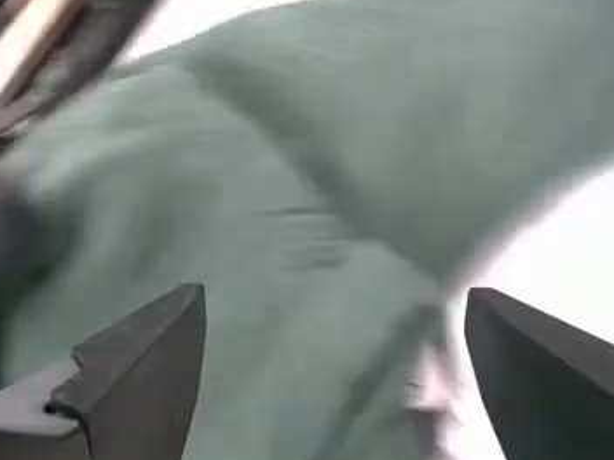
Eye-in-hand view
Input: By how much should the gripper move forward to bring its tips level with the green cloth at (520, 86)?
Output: Only counting the approach direction, the green cloth at (520, 86) is forward of the fingertip plane by 0.103 meters.
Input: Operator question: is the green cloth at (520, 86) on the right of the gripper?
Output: yes
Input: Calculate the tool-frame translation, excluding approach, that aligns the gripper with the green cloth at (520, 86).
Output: To line the gripper up with the green cloth at (520, 86) in its own frame, it should move 0.071 meters to the right and 0.029 meters up.
